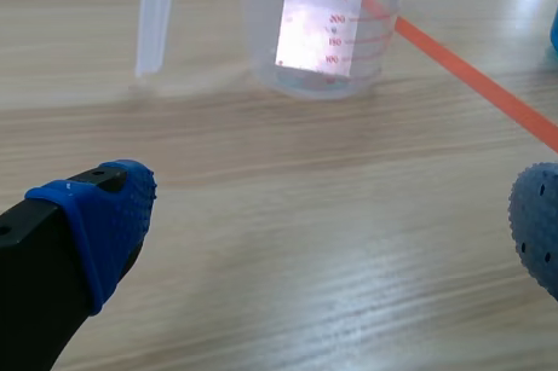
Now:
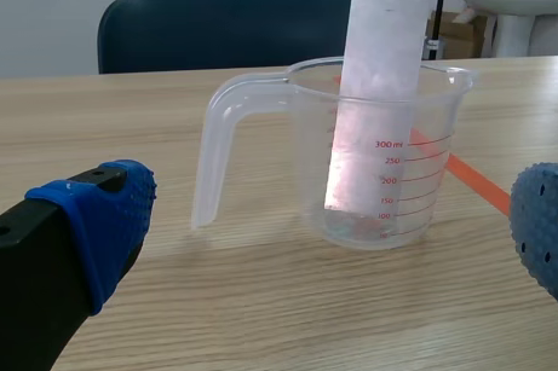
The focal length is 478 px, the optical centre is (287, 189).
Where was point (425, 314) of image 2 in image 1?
[369, 154]
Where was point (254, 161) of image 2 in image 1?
[207, 23]
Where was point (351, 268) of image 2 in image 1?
[299, 116]
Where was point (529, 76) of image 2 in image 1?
out of view
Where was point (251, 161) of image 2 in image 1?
[203, 23]
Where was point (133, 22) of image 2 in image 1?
out of view
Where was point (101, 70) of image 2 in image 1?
out of view
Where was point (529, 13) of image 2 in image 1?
out of view
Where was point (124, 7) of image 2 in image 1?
out of view
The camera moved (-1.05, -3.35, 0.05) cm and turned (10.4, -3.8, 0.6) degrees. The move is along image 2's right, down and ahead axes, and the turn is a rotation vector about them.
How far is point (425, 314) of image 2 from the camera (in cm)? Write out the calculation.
Same point in image 1: (369, 154)
Lens distortion: small
With the camera's turn undone = (369, 154) rotated by (-10.4, 3.8, -0.6) degrees = (403, 240)
Disparity in y = 240 - 314 = -74 px
Pixels from centre = 240 - 189 = 51 px
Depth = (focal length * move down - pixels from centre * move ahead) / disparity = (478 * (-3.35) - 51 * 0.05) / (-74) = (-1601.3 - 2.55) / (-74) = -1603.85 / (-74) = 21.7 cm
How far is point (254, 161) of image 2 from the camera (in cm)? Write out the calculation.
Same point in image 1: (207, 23)
Lens distortion: small
With the camera's turn undone = (207, 23) rotated by (-10.4, 3.8, -0.6) degrees = (241, 117)
Disparity in y = 117 - 161 = -44 px
Pixels from centre = 117 - 189 = -72 px
Depth = (focal length * move down - pixels from centre * move ahead) / disparity = (478 * (-3.35) - (-72) * 0.05) / (-44) = (-1601.3 - (-3.6)) / (-44) = -1597.7 / (-44) = 36.3 cm
